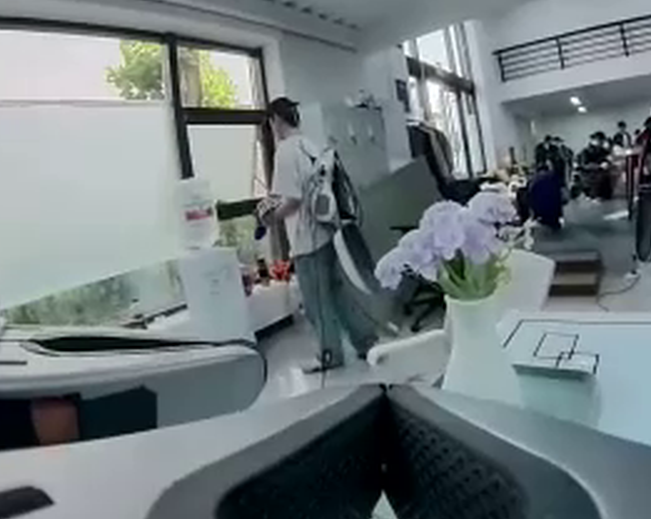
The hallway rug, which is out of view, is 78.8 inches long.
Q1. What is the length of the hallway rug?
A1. 78.8 inches

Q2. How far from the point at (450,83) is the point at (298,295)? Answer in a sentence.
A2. The 3D distance between the point at (298,295) and the point at (450,83) comes to 3.44 metres.

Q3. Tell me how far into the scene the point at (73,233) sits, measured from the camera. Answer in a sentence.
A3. The distance between the lens and the point at (73,233) is 2.52 metres.

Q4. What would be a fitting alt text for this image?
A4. A bright, high-ceilinged indoor space seen from a gripper's camera, with someone standing near the windows and others gathered farther back.

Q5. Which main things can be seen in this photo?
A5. A standing person with a backpack, a vase of flowers, white tables, chairs, large windows, a water dispenser and a group of people in the background.

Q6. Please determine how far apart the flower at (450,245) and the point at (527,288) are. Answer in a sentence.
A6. The real-world distance between the flower at (450,245) and the point at (527,288) is approximately 0.76 metres.

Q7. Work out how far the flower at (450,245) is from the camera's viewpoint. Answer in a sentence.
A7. The flower at (450,245) appears at a camera distance of 0.37 metres.

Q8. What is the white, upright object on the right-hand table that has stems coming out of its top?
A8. It is a vase.

